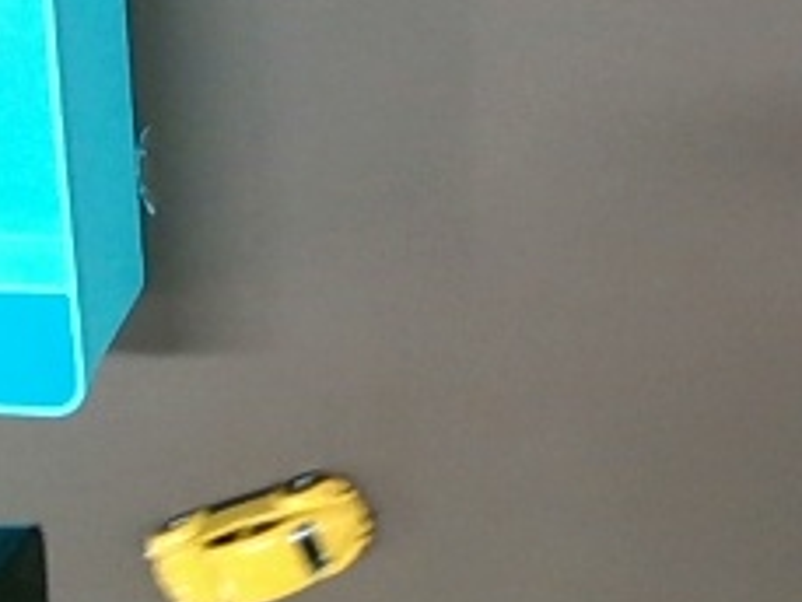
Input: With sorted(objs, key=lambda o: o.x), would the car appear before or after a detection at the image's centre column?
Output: Before.
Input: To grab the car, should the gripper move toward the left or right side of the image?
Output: Left.
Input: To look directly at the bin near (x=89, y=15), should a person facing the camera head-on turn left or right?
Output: Right.
